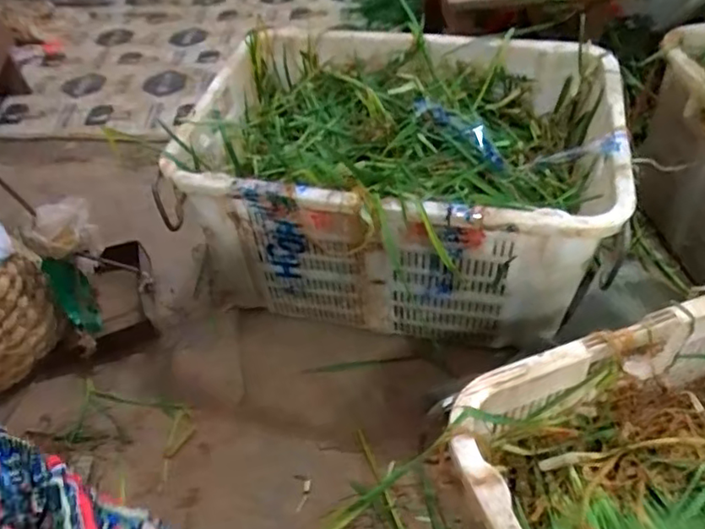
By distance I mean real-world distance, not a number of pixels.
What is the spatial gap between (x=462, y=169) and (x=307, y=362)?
0.45 meters

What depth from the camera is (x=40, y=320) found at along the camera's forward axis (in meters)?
1.10

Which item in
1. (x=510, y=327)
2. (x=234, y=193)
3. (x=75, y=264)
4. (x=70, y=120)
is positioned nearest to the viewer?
(x=234, y=193)

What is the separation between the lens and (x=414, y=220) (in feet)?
2.74

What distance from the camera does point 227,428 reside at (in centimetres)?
102.4

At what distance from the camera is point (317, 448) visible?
3.209 ft

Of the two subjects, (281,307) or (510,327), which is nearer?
(510,327)

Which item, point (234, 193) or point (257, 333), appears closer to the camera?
point (234, 193)

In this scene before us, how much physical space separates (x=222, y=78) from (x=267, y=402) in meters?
0.66

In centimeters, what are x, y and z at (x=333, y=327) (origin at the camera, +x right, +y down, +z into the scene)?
(-3.8, 12.2, 115.1)

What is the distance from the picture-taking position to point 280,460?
0.97 m

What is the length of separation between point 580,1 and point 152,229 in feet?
3.62

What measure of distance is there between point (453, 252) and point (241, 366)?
47.2 centimetres

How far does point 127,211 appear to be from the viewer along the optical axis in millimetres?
1470

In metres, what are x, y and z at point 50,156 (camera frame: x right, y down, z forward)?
(-0.878, -0.312, 1.701)

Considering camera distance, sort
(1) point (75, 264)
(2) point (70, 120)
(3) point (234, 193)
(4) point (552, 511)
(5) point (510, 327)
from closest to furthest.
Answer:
(4) point (552, 511) → (3) point (234, 193) → (5) point (510, 327) → (1) point (75, 264) → (2) point (70, 120)

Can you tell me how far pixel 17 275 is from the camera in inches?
41.59

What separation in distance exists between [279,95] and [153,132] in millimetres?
566

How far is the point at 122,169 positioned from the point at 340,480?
3.953ft

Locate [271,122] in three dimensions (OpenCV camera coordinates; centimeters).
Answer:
(-17.8, -31.1, 129.4)

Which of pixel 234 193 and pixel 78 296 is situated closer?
pixel 234 193

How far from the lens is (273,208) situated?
0.92 metres

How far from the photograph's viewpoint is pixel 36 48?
2.09 meters
